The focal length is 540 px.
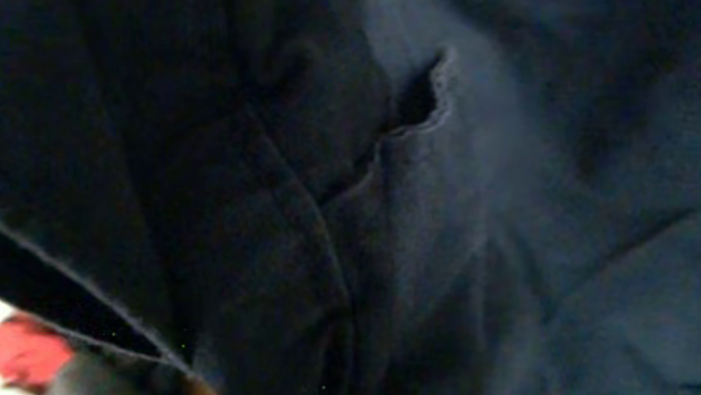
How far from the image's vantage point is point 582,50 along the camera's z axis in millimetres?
237

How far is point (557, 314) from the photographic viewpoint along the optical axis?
241mm

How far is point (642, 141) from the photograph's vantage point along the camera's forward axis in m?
0.232

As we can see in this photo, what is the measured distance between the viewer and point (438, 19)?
24.8 cm

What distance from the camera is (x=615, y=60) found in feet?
0.766

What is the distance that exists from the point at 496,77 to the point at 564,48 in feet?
0.103

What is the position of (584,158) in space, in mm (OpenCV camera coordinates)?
(103, -17, 239)

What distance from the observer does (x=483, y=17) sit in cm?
24.8

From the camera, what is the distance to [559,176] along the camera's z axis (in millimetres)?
242

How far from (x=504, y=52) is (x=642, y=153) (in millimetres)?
73

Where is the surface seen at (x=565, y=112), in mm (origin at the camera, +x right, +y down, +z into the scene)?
(95, -38, 240)

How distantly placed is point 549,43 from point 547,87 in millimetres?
19

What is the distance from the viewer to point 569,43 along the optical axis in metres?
0.239

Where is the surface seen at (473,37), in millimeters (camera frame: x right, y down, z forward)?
(56, -74, 247)

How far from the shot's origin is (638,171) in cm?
23.3

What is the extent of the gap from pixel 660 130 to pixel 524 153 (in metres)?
0.055
